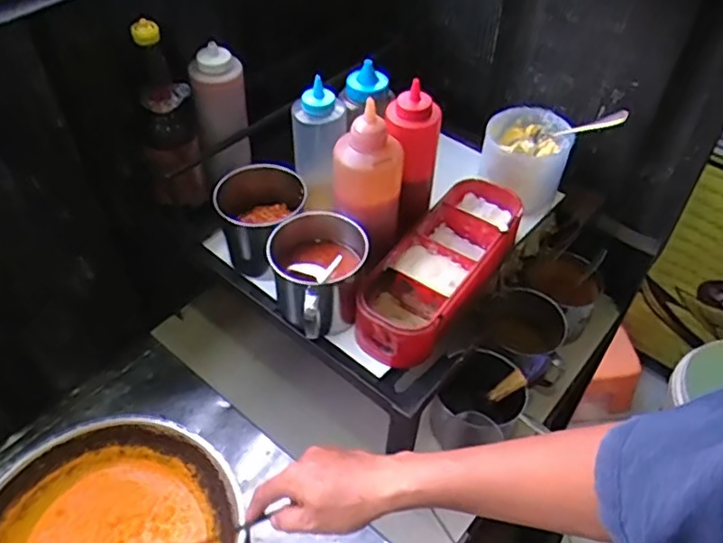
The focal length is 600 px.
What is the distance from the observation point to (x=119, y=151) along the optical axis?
2.809 ft

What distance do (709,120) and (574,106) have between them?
0.665 ft

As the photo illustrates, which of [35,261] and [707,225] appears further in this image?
[707,225]

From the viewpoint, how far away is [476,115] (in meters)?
1.160

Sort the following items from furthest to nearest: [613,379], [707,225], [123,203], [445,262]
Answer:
1. [613,379]
2. [707,225]
3. [123,203]
4. [445,262]

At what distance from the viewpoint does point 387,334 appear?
0.723 m

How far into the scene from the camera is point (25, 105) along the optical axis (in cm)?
69.6

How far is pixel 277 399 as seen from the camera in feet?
3.364

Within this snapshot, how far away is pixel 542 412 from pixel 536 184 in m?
0.369

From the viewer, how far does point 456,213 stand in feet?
2.811

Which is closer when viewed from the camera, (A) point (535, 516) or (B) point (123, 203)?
(A) point (535, 516)

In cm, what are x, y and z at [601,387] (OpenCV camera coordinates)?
(65.7, 31.7, 165.5)

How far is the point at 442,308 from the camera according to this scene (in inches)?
30.13

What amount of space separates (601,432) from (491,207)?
1.641 ft

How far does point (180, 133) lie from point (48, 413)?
0.530 meters

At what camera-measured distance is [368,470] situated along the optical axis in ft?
1.608

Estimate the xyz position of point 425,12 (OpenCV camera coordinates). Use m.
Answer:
(0.109, -0.437, 1.020)

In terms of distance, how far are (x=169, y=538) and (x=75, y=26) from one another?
625mm

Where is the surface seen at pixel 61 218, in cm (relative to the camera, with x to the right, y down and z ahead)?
(-40.0, -7.0, 80.8)

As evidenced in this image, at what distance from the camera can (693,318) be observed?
5.224 feet

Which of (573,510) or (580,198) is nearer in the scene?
(573,510)

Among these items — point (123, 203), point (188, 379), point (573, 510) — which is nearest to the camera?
point (573, 510)

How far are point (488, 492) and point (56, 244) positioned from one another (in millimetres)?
655
